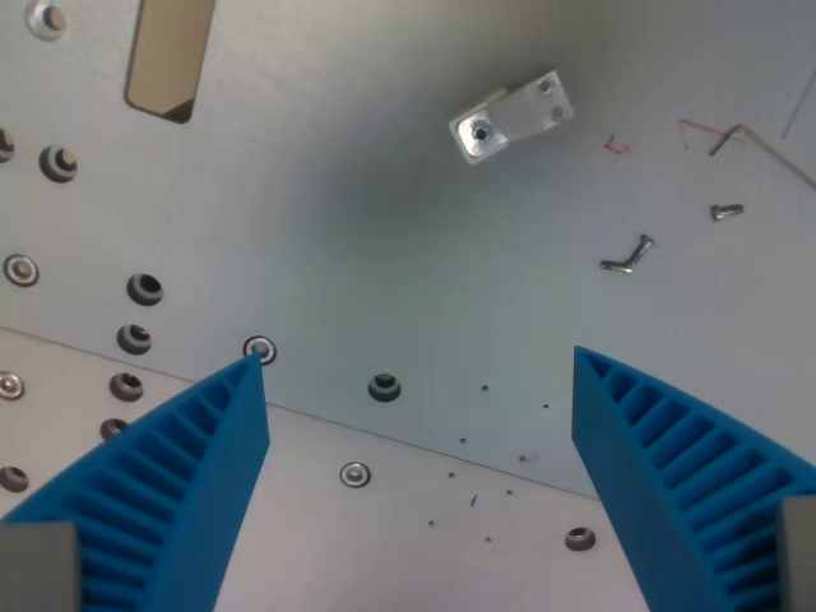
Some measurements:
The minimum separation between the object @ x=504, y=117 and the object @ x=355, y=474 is 18.4 centimeters.
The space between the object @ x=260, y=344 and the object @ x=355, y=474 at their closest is 7.6 centimeters.
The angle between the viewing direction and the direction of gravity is 23°.
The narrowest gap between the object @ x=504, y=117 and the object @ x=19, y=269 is 21.8 centimeters.
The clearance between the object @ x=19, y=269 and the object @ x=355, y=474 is 18.8 centimeters.
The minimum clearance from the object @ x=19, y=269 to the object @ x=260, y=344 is 10.7 centimeters.
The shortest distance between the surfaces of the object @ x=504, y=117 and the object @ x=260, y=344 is 14.1 centimeters.
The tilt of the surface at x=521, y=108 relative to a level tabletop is 22°.
